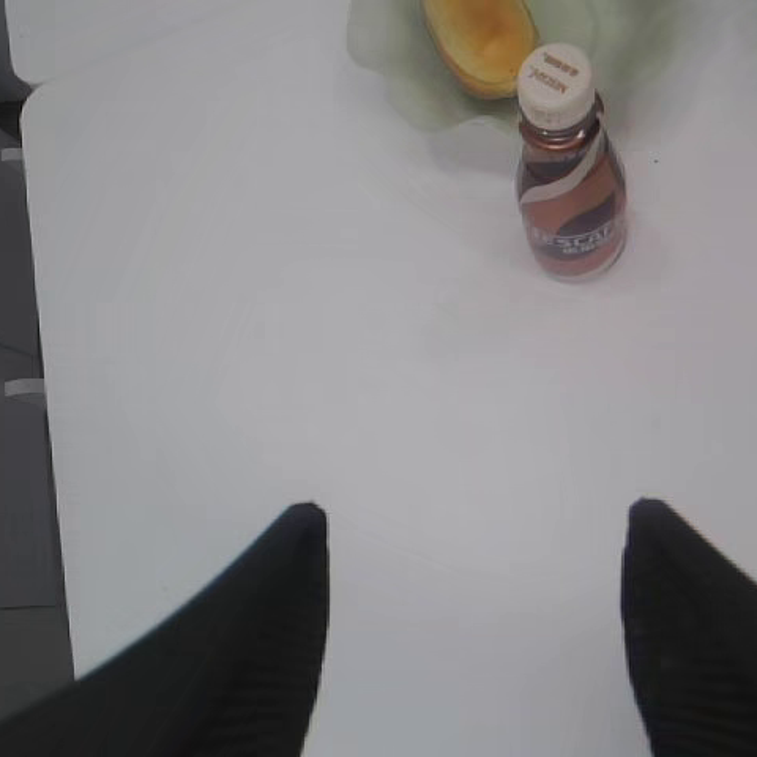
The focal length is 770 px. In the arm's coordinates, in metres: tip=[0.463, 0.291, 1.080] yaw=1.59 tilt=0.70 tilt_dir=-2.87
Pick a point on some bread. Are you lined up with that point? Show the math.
Bread: at (484, 38)
Where the gripper would land if it went straight down: (586, 586)
Error right in the image ~ -0.044 m
Error up in the image ~ 0.307 m
Image right, in the arm's axes = (cos(yaw), sin(yaw)) = (cos(1.59), sin(1.59)) = (-0.019, 1.000)
Image up, in the arm's axes = (-sin(yaw), cos(yaw)) = (-1.000, -0.019)
Move = error right * image right + error up * image up = -0.044 * (-0.019, 1.000) + 0.307 * (-1.000, -0.019) = (-0.306, -0.050) m
Goal = tip + move = (0.463, 0.291) + (-0.306, -0.050) = (0.157, 0.241) m
Length of the move = sqrt((-0.306)**2 + (-0.050)**2) = 0.310 m
Lined up (within 0.02 m)? 0.310 >= 0.02, so no
